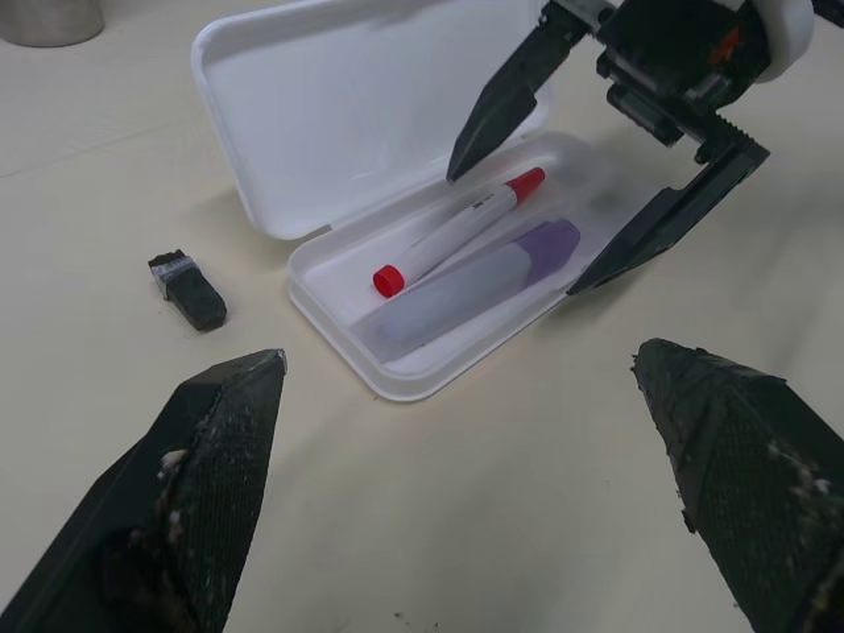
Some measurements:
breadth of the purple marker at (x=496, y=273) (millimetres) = 24
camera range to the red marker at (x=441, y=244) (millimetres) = 254
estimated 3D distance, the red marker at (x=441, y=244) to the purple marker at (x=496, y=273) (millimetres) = 38
